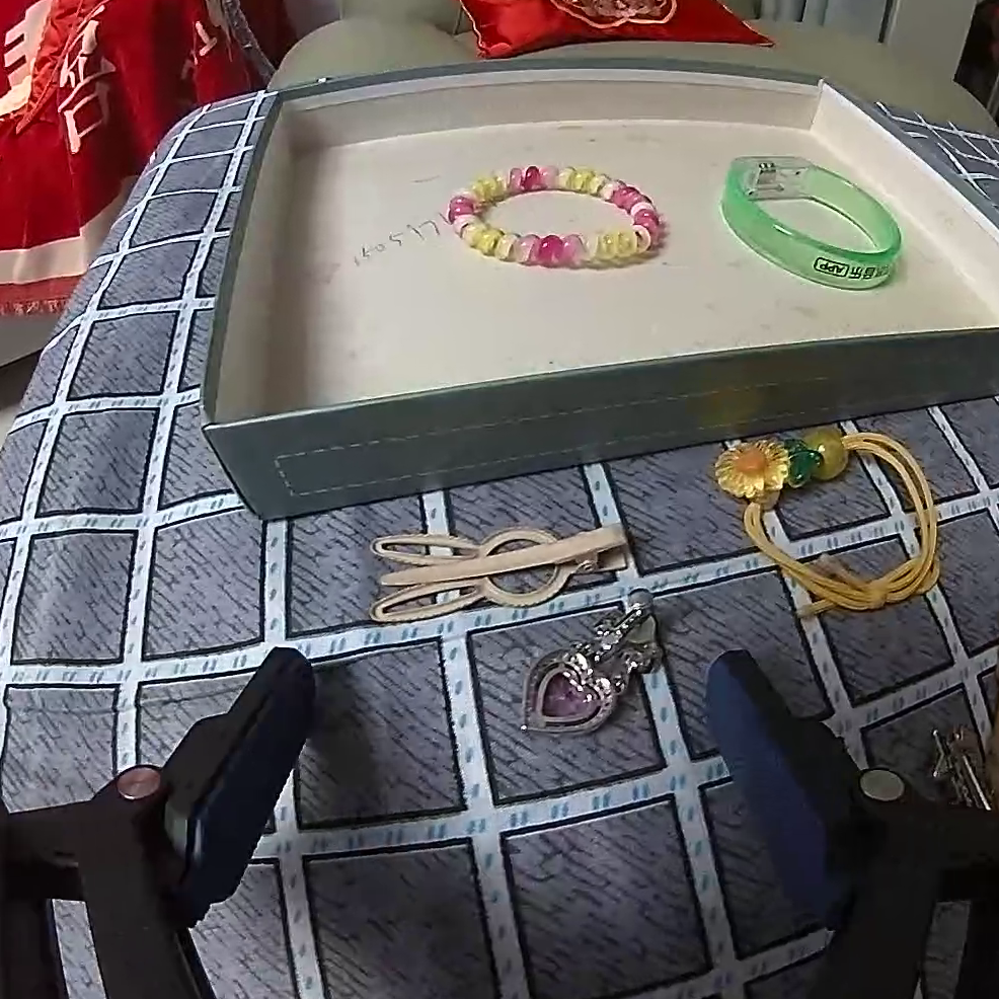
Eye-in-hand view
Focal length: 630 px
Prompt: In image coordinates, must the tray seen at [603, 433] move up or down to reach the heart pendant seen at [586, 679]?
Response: down

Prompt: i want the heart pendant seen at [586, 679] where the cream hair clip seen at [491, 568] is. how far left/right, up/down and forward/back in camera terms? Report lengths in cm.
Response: 1.9 to the left / 2.0 up / 1.6 forward

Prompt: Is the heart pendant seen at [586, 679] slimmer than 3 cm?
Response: yes

